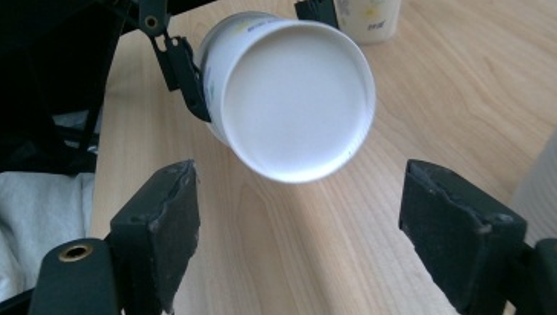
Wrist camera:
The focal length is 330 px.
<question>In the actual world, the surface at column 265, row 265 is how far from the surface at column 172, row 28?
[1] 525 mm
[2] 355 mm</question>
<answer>[2]</answer>
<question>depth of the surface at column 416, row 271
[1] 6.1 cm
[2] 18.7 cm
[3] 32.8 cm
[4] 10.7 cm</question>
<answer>[2]</answer>
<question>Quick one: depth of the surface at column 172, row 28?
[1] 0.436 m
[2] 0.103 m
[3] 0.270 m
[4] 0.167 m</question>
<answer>[1]</answer>
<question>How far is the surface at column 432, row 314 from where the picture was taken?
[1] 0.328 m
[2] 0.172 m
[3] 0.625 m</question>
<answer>[2]</answer>
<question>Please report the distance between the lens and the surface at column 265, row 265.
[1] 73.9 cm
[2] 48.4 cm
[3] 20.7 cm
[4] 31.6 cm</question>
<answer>[3]</answer>
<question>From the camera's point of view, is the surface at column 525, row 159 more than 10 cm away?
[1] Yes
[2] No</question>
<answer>[1]</answer>
